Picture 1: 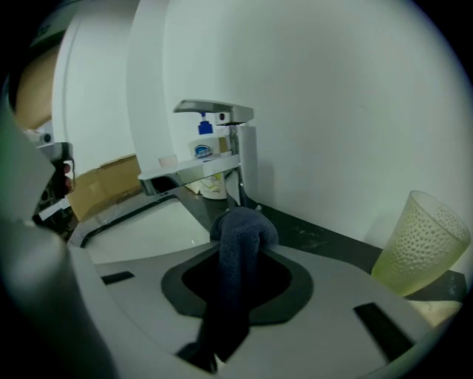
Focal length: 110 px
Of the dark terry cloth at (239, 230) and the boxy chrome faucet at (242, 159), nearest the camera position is the dark terry cloth.
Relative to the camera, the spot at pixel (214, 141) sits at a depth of 195 millimetres.
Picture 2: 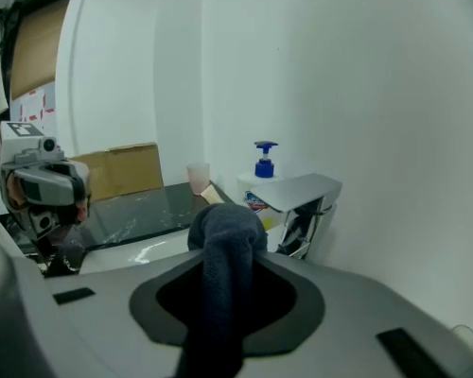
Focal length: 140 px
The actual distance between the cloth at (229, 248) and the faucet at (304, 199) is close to 69 millimetres.
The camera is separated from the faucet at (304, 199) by 108 millimetres.
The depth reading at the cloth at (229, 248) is 83 millimetres.
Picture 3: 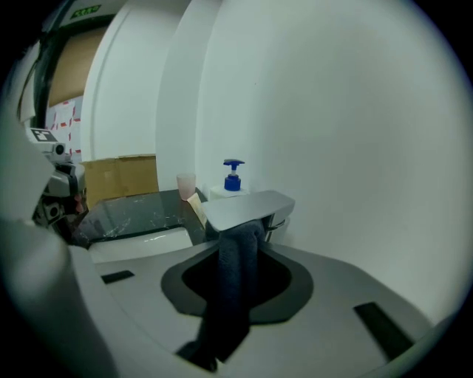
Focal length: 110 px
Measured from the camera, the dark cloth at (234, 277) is 70 millimetres away.
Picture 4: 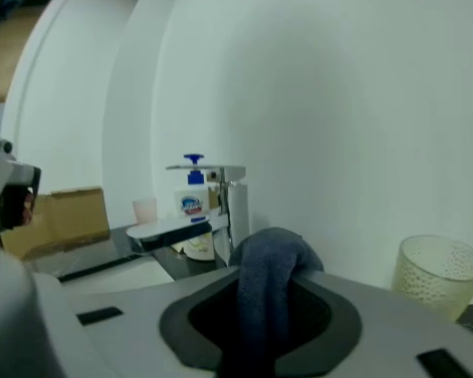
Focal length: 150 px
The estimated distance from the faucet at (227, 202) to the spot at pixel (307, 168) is 122 millimetres.
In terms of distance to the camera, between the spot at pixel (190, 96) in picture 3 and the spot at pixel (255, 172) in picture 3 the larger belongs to the spot at pixel (190, 96) in picture 3.
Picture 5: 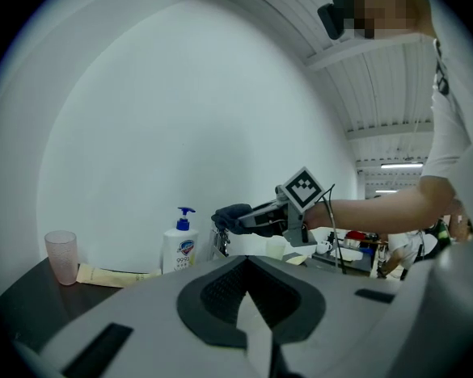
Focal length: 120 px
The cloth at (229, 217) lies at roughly 272 millimetres from the camera.
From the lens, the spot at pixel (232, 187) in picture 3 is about 198 millimetres away.
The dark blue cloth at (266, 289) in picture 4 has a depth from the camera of 74 millimetres.
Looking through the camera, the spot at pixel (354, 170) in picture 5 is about 2312 millimetres away.
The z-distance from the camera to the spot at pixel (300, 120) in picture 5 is 742 millimetres.
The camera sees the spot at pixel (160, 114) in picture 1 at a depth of 454 millimetres.
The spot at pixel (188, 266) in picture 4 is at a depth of 271 millimetres.
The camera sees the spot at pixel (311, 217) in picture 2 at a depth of 134 millimetres.
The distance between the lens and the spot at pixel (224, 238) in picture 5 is 307 millimetres.
